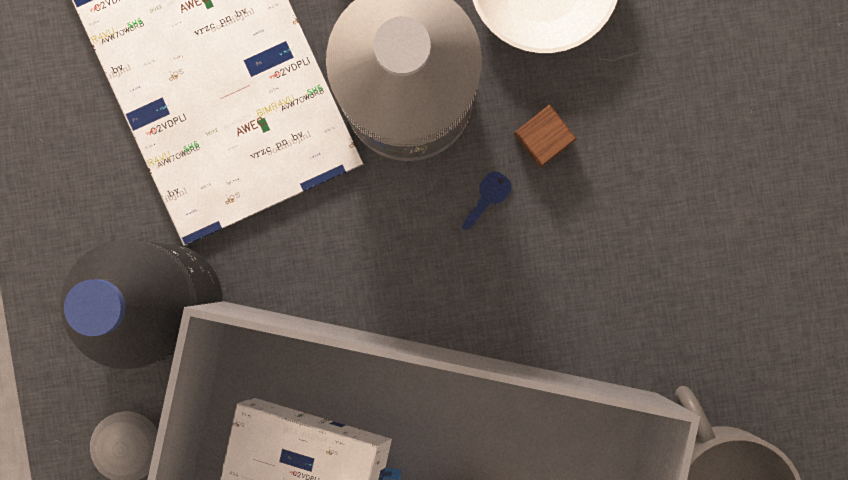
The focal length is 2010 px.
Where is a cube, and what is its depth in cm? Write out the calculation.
Position in the image: (544, 136)
Edges: (527, 150), (562, 122)
Apparent size = sqrt((562 - 527)^2 + (150 - 122)^2) = 45 px
Actual size: about 3.0 cm
Distance from the camera = focal length * actual size / apparent size = 2010 * 3.0 / 45 = 134.0 cm
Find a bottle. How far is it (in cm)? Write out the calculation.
Position in the image: (405, 74)
Edges: (329, 80), (478, 80)
Apparent size = 478 - 329 = 149 px
Actual size: about 8.4 cm
Distance from the camera = focal length * actual size / apparent size = 2010 * 8.4 / 149 = 113.3 cm
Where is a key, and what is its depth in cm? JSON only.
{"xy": [488, 196], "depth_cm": 136.1}
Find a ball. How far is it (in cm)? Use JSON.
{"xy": [123, 446], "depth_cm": 131.6}
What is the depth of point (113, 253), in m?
1.16
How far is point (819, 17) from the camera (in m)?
1.37
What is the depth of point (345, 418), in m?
1.36
